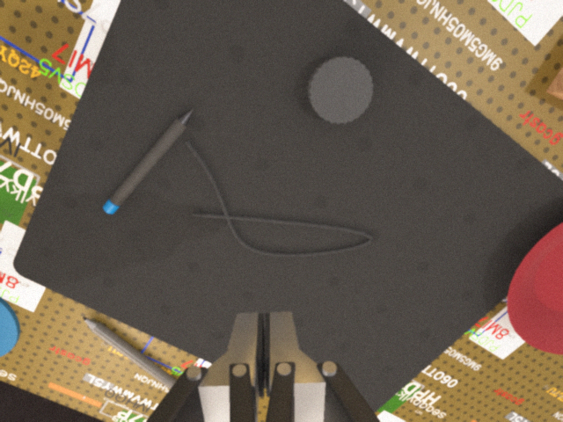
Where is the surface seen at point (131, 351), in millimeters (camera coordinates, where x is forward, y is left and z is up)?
(317, 141, -132)

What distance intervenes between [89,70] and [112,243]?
0.132 metres

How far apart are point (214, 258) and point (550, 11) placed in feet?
0.953

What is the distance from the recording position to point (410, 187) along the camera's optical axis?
0.853ft

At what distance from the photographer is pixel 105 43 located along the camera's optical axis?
21.9cm

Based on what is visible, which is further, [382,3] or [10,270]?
[10,270]

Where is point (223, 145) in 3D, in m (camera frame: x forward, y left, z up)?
(0.246, 0.042, 0.048)

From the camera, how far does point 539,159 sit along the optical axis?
0.253 meters

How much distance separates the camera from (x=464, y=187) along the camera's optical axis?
26.0 cm

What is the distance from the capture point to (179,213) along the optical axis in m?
0.267

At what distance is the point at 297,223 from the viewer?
0.878 feet

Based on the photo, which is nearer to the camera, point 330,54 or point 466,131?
point 330,54

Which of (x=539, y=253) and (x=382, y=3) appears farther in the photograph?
(x=539, y=253)

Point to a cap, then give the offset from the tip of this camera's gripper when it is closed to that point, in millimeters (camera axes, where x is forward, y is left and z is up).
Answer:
(340, 90), offset (69, -44, 128)

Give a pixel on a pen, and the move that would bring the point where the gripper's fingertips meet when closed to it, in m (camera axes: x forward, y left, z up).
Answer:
(148, 162), offset (0.097, 0.088, 0.086)

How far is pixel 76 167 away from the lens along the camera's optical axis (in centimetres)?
25.2

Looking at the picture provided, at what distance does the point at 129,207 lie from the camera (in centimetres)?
26.5

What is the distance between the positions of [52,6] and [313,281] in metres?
0.269

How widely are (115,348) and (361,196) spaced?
261 millimetres
